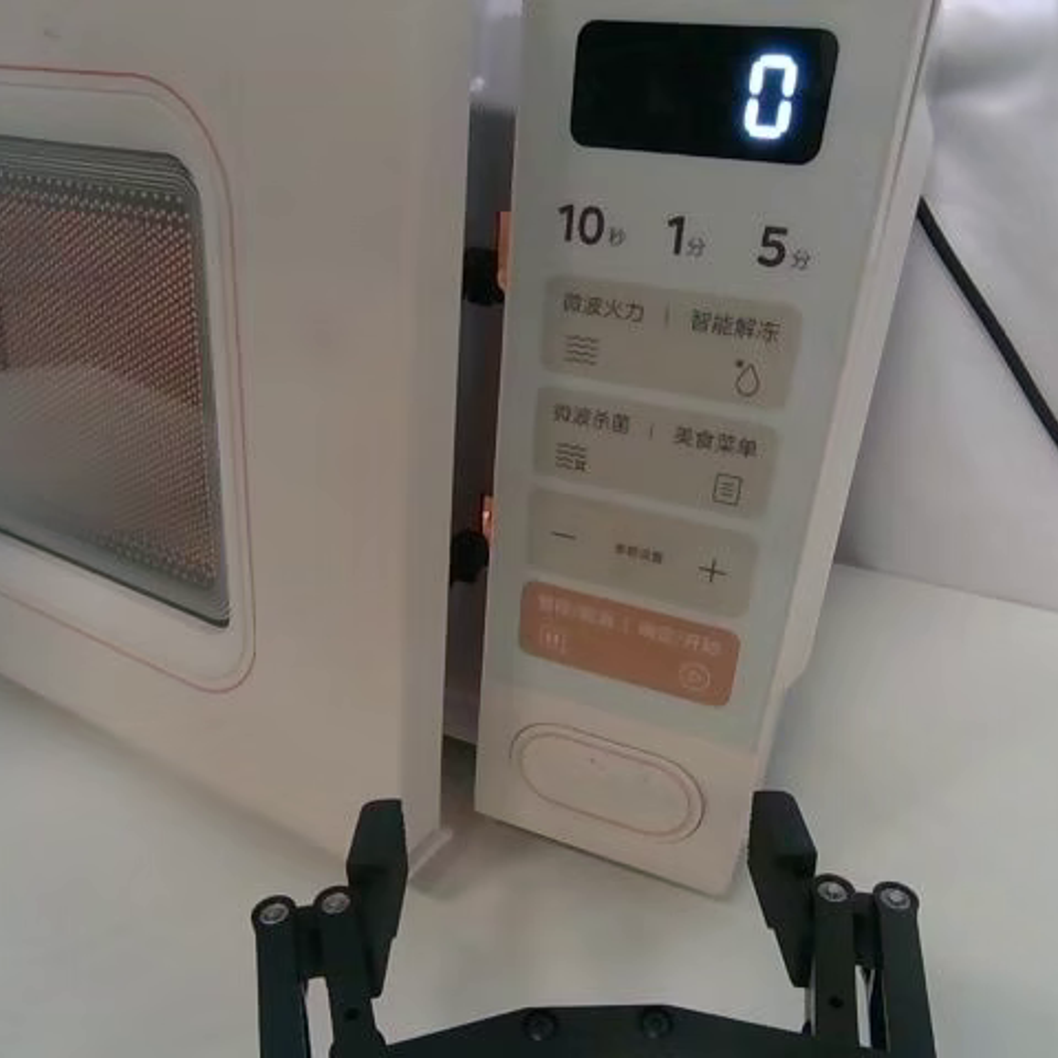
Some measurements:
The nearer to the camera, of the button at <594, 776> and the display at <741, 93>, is the display.
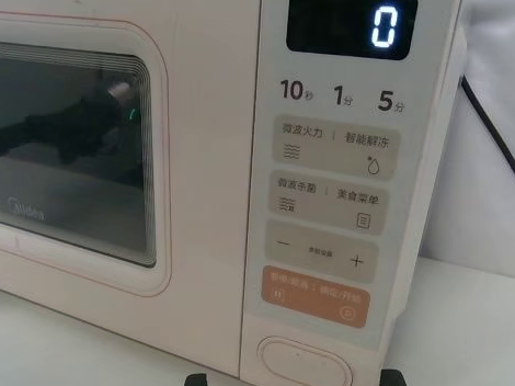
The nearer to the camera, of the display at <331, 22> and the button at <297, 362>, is the display.
